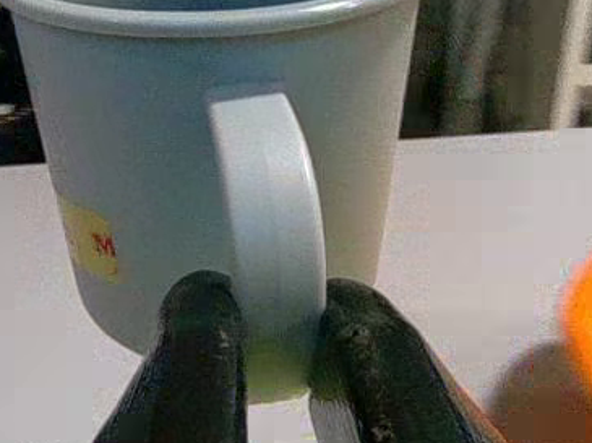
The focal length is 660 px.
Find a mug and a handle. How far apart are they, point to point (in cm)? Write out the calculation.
Mug: pixel (216, 54), depth: about 9.9 cm
Handle: pixel (271, 193), depth: about 8.7 cm
Gap across the image: about 2.3 cm
Depth gap = 9.9 - 8.7 = 1.2 cm
Distance = sqrt(gap across the image^2 + depth gap^2) = sqrt(2.3^2 + 1.2^2) = 2.6 cm
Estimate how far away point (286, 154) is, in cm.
9.0
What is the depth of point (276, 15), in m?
0.10
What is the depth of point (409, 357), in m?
0.07
